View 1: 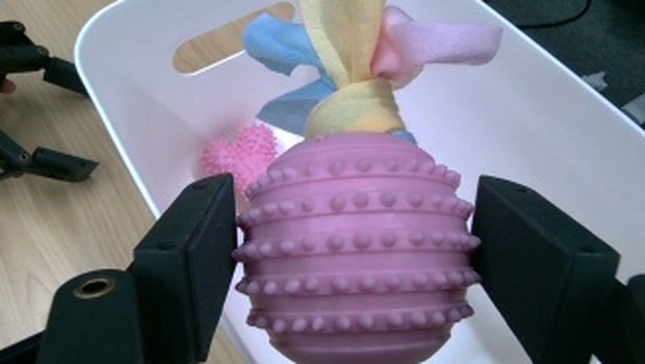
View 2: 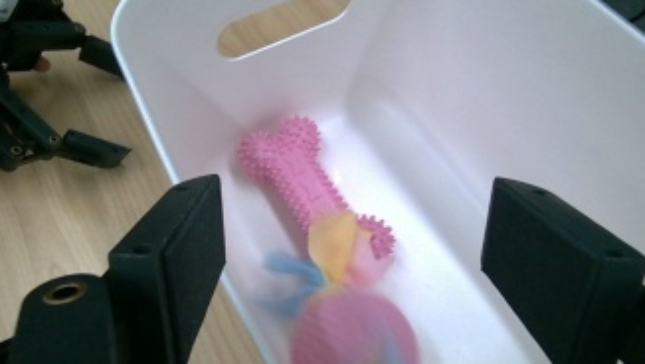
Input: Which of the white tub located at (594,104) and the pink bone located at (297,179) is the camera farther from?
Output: pink bone
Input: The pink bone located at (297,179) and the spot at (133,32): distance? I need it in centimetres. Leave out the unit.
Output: 12.7
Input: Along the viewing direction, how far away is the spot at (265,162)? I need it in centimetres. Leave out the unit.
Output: 27.7
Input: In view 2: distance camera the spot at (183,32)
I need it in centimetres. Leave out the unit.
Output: 20.3
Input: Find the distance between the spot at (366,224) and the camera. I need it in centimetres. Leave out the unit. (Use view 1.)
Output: 7.7
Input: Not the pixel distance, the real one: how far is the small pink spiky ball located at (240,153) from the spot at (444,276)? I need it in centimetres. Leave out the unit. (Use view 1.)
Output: 24.4
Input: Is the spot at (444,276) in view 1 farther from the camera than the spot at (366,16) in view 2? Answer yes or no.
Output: no
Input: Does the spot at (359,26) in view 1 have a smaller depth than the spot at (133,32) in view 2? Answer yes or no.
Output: yes
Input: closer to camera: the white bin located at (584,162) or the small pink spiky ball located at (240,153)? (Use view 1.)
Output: white bin
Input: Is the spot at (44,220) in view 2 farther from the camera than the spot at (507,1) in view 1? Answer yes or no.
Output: no
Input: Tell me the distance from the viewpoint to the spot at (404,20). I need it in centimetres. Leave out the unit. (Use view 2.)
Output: 26.9
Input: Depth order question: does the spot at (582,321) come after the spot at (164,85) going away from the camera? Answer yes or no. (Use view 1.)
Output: no
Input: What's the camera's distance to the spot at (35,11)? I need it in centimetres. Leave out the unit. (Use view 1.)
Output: 40.3
